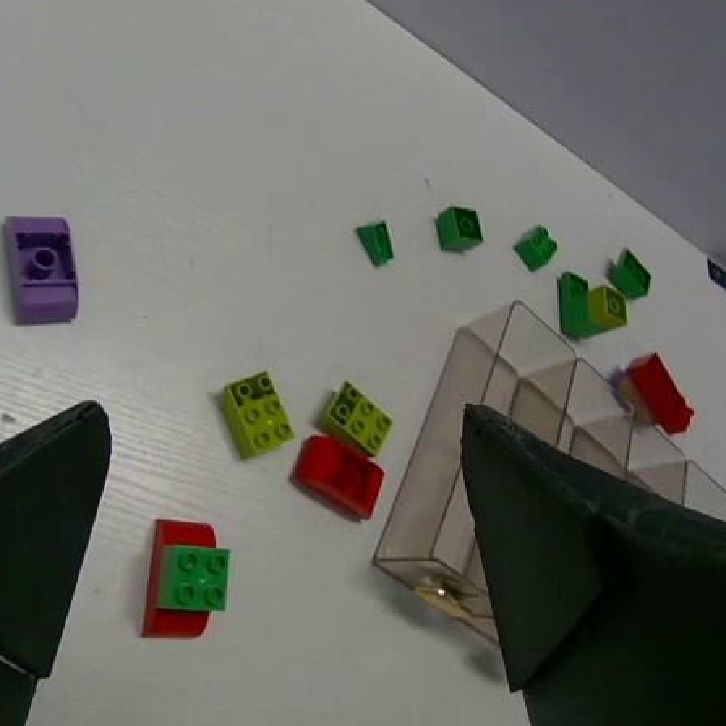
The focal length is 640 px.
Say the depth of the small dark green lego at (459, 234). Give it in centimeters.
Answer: Approx. 55.5 centimeters
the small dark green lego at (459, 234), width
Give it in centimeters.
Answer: Approx. 3.8 centimeters
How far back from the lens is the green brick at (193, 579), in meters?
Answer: Approx. 0.332 meters
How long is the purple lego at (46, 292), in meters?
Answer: Approx. 0.059 meters
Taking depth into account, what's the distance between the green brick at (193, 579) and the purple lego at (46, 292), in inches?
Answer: Approx. 6.9 inches
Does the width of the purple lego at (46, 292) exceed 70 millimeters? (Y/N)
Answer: N
